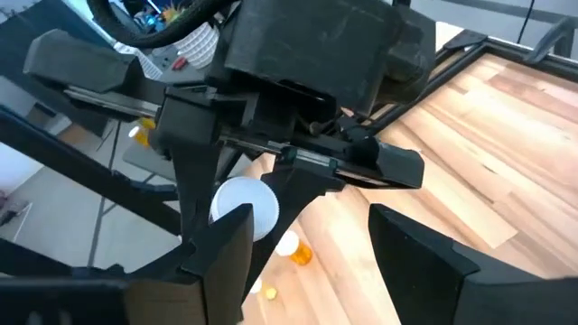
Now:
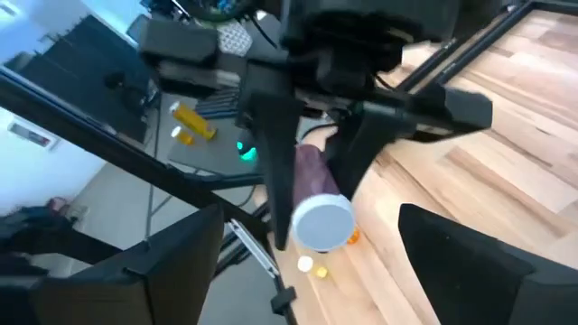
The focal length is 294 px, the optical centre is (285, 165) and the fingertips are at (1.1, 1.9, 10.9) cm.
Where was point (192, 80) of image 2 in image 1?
[106, 105]
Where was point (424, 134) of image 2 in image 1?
[362, 182]
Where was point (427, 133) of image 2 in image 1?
[365, 181]
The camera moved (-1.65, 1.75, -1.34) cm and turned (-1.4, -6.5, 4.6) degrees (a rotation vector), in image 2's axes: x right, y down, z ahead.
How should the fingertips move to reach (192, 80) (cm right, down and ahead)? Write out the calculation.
In image 1: (106, 105)
Lens distortion: small
Corrected for the turn = (106, 105) rotated by (1.4, 6.5, -4.6) degrees = (144, 114)
Shift in x = 144 - 192 = -48 px
Pixels from centre = 144 - 285 = -141 px
Depth = (focal length * move right - pixels from centre * move ahead) / shift = (294 * (-1.65) - (-141) * (-1.34)) / (-48) = (-485.1 - 188.94) / (-48) = -674.04 / (-48) = 14.0 cm
Right of the camera = (x - centre x) * depth / focal length = (192 - 285) * 14.0 / 294 = -4.4 cm
Down from the camera = (y - centre y) * depth / focal length = (80 - 165) * 14.0 / 294 = -4.0 cm
Offset = (right, down, depth) - fingertips = (-4.4, -4.0, 14.0) - (1.1, 1.9, 10.9) = (-5.5, -5.9, 3.1) cm
Between the fingers? no
